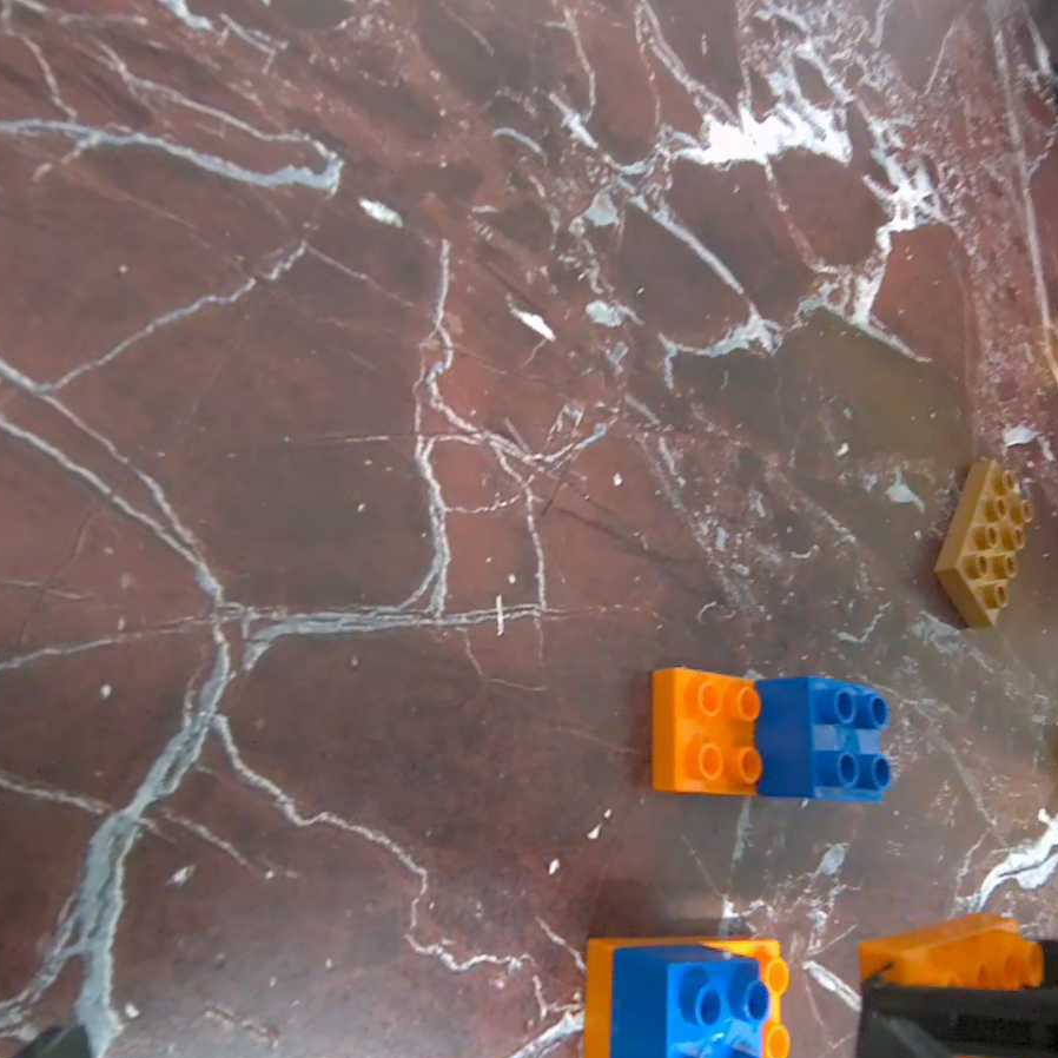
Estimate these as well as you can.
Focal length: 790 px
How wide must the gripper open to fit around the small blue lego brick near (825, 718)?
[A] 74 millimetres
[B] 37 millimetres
[B] 37 millimetres

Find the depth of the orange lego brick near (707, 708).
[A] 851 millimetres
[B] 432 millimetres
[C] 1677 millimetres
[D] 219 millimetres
[D] 219 millimetres

